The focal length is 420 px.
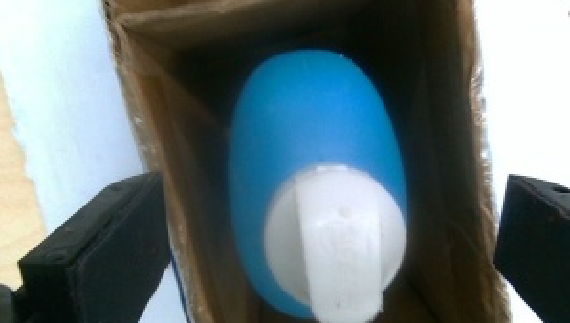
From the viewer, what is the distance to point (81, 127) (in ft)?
0.96

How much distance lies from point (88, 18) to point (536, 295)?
0.30 metres

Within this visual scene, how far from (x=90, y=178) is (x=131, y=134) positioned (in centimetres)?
4.3

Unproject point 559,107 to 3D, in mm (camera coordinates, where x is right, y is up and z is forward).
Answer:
(197, 38, 293)

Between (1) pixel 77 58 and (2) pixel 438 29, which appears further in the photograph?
(1) pixel 77 58

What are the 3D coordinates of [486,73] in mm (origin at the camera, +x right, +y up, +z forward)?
(142, 62, 289)

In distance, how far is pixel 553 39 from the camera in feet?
0.94

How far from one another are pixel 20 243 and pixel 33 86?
11.7cm

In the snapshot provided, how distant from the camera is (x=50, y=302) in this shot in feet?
0.21

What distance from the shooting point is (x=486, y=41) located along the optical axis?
0.940 ft

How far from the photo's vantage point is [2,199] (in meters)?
0.30

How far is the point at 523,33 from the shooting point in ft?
0.94

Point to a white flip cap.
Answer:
(333, 247)

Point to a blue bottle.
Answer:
(316, 157)

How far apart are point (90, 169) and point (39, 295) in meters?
0.25

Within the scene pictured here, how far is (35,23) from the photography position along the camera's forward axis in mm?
283

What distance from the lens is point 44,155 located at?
0.29m

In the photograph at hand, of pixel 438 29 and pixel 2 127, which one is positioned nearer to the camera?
pixel 438 29
